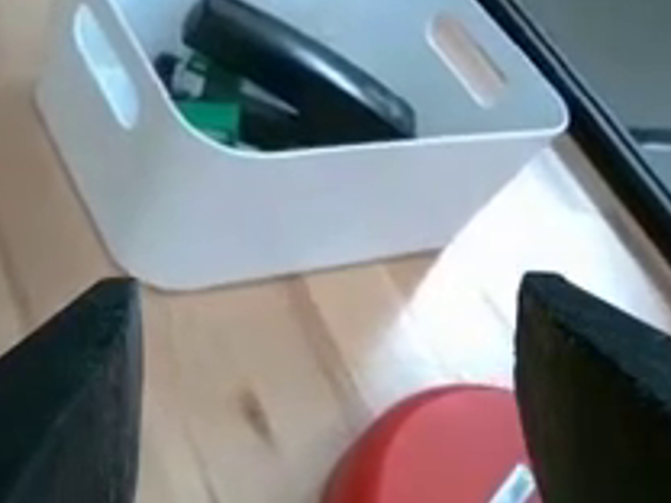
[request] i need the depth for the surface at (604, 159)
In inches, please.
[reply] 23.5 inches
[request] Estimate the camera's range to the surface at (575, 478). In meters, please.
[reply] 0.107 meters
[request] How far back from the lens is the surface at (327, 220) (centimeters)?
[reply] 40.4 centimeters
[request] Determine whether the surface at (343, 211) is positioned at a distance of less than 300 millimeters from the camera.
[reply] nope
